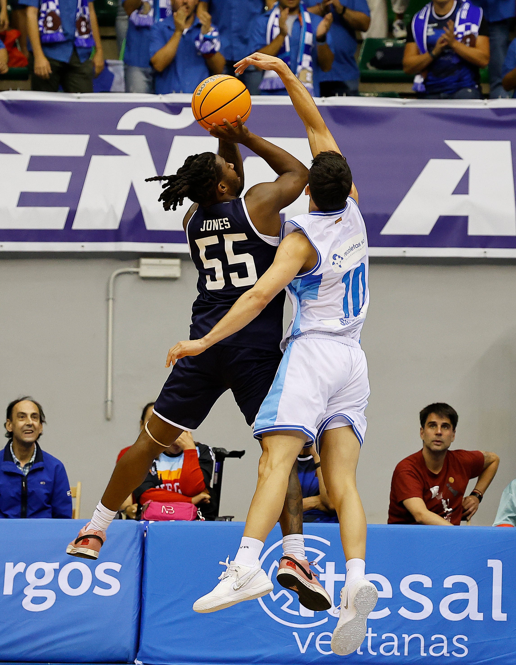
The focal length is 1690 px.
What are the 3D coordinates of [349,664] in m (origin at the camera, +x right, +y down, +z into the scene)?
(0.61, 2.20, 11.20)

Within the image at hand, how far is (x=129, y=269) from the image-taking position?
1667 centimetres

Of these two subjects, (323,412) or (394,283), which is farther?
(394,283)

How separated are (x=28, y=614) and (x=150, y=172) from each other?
6.24 meters

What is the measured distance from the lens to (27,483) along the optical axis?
521 inches

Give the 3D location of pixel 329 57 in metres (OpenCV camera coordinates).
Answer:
(0.74, -2.85, 17.53)

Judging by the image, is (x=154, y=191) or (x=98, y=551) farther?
(x=154, y=191)

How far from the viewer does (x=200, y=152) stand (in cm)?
1672

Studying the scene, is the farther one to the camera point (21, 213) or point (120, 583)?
point (21, 213)

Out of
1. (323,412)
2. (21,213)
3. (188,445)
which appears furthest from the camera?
(21,213)

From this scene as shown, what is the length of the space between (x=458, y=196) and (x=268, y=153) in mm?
8054

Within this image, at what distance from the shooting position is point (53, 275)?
16.8 m

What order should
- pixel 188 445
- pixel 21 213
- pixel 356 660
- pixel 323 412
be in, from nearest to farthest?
pixel 323 412
pixel 356 660
pixel 188 445
pixel 21 213

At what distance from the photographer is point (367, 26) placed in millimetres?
18234

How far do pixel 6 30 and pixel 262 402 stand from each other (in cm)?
1086

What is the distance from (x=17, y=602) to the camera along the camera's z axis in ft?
37.2

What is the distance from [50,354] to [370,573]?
241 inches

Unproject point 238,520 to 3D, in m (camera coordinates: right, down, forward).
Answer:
(-0.19, 1.81, 16.31)

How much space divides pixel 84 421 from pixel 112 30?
671cm

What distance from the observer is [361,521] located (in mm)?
8125

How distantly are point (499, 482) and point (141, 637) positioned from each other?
5.70 m

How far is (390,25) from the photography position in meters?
21.4

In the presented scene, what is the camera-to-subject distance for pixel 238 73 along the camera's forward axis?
934 cm
